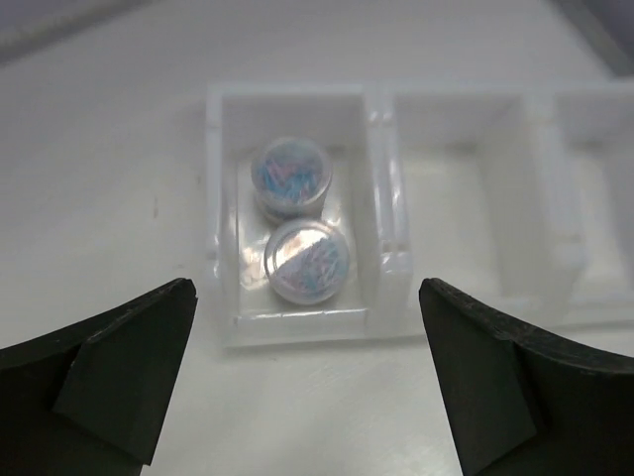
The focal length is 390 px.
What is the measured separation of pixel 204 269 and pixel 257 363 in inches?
3.84

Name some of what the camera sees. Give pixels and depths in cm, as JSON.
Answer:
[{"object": "divided plastic tray", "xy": [296, 93], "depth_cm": 25.7}]

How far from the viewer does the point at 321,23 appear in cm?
36.1

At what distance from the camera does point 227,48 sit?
348 millimetres

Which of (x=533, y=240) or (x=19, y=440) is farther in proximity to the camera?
(x=533, y=240)

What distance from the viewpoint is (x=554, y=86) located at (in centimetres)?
26.5

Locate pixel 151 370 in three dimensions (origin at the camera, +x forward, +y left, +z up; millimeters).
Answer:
(115, 50, -38)

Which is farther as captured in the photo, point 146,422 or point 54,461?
point 146,422

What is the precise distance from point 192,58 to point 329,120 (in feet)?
0.522

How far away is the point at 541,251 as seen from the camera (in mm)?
270

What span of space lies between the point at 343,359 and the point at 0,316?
0.842 ft

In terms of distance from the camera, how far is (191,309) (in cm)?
15.2

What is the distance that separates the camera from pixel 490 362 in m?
0.090

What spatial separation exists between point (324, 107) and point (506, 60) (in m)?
0.213

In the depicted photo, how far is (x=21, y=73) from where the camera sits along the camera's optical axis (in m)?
0.330

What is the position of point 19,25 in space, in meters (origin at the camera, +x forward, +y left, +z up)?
(0.344, 0.269, 0.195)

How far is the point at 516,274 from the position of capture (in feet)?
0.983

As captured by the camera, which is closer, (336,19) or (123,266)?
(123,266)
